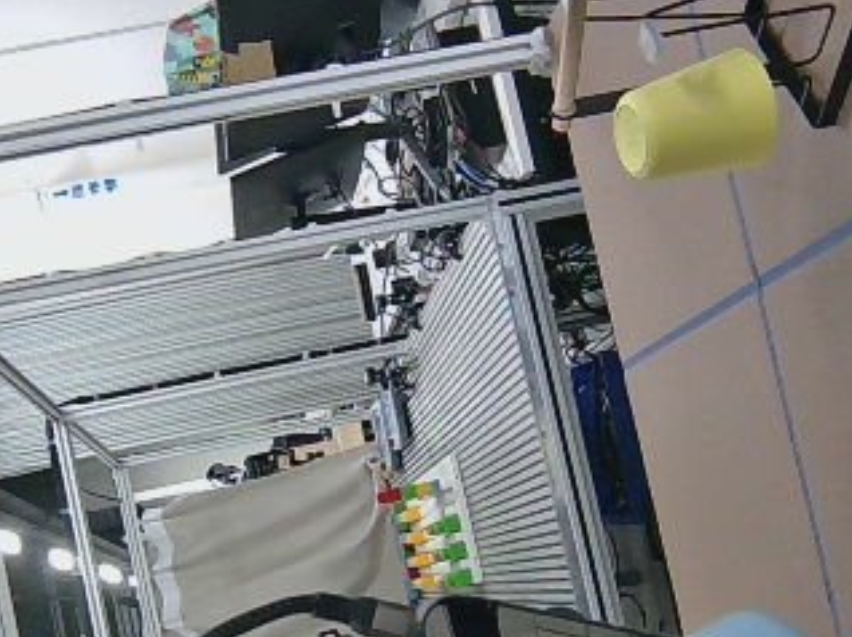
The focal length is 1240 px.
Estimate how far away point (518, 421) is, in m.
2.217
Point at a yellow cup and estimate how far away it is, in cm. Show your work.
Position in the image: (700, 119)
Opposite edges: (616, 125), (775, 102)
Size in the image = sqrt((775 - 616)^2 + (125 - 102)^2) = 161 px
True size ≈ 9.9 cm
Depth = focal length * true size / size in the image = 1240 * 9.9 / 161 = 76.2 cm
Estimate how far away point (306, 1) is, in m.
2.276
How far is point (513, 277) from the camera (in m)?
2.110
